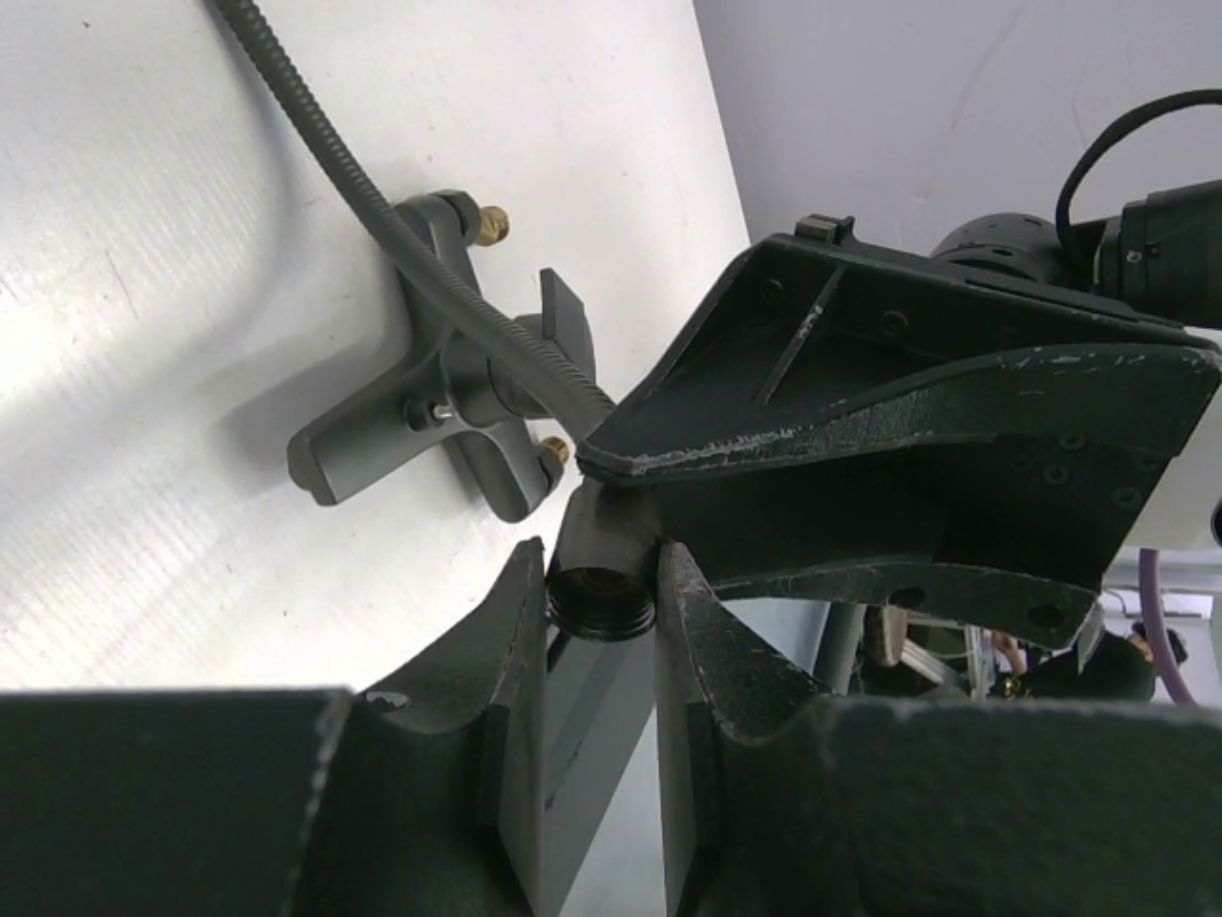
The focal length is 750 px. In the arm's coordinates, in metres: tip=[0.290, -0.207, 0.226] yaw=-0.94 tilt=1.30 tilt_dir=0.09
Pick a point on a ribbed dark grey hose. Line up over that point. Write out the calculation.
Ribbed dark grey hose: pixel (531, 362)
Spot straight below the gripper: (67, 545)
Error right in the picture ≈ 0.024 m
Error up in the picture ≈ 0.048 m
Picture right, in the arm's axes = (cos(yaw), sin(yaw)) = (cos(-0.94), sin(-0.94)) = (0.590, -0.808)
Picture up, in the arm's axes = (-sin(yaw), cos(yaw)) = (0.808, 0.590)
Move = error right × picture right + error up × picture up = 0.024 × (0.590, -0.808) + 0.048 × (0.808, 0.590) = (0.053, 0.009) m
Target = tip + move = (0.290, -0.207) + (0.053, 0.009) = (0.343, -0.198) m
Length of the move = √(0.053² + 0.009²) = 0.054 m
Lined up already (within 0.02 m)? 0.054 ≥ 0.02, so no
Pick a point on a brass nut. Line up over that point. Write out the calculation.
Brass nut: pixel (493, 220)
Spot straight below the gripper: (67, 545)
Error right in the picture ≈ 0.184 m
Error up in the picture ≈ 0.174 m
Picture right, in the arm's axes = (cos(yaw), sin(yaw)) = (cos(-0.94), sin(-0.94)) = (0.590, -0.808)
Picture up, in the arm's axes = (-sin(yaw), cos(yaw)) = (0.808, 0.590)
Move = error right × picture right + error up × picture up = 0.184 × (0.590, -0.808) + 0.174 × (0.808, 0.590) = (0.249, -0.046) m
Target = tip + move = (0.290, -0.207) + (0.249, -0.046) = (0.539, -0.253) m
Length of the move = √(0.249² + (-0.046)²) = 0.253 m
Lined up already (within 0.02 m)? 0.253 ≥ 0.02, so no
